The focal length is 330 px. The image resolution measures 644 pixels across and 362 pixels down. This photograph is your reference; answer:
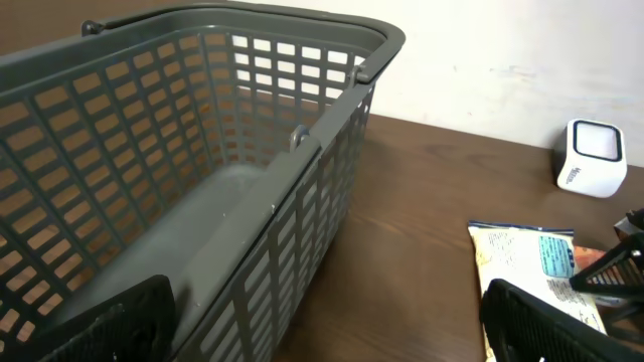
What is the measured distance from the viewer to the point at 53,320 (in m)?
0.34

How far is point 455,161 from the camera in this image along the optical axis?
623 millimetres

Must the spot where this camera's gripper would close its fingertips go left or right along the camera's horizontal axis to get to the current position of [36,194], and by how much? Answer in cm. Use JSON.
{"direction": "left", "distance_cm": 27.0}

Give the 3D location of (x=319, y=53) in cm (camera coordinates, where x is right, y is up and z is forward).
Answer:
(-0.5, 16.6, 42.5)

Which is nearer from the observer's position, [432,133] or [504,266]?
[504,266]

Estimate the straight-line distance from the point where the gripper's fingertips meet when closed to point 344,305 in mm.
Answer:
324

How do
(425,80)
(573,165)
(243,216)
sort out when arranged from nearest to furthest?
(243,216)
(573,165)
(425,80)

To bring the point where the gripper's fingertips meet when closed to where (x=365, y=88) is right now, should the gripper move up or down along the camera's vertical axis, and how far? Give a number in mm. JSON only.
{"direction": "up", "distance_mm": 99}

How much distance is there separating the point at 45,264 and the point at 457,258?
48.1 cm

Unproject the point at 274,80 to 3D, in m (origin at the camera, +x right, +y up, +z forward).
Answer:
(-0.067, 0.137, 0.447)

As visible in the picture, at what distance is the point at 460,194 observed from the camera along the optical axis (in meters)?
0.55

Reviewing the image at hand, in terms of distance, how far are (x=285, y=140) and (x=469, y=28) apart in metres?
0.41

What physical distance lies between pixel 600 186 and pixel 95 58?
0.73 m

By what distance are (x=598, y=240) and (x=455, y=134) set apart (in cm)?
31.7

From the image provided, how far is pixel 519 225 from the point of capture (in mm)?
490

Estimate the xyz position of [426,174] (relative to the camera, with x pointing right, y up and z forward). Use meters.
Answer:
(0.186, 0.011, 0.591)

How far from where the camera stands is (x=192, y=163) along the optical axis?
49.6cm

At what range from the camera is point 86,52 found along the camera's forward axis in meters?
0.32

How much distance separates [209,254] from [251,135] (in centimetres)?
43.0

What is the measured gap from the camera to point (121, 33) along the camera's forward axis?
1.160 feet

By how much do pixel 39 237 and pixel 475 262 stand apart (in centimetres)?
51.2

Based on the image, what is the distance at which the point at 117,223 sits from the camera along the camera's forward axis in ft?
1.29

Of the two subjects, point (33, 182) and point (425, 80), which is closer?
point (33, 182)

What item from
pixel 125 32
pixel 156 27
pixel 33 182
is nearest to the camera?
pixel 33 182

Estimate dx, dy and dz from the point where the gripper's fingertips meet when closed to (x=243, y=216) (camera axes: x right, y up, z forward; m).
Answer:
(-0.030, 0.020, 0.031)

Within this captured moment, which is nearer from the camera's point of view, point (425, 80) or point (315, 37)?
point (315, 37)

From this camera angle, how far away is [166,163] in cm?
44.8
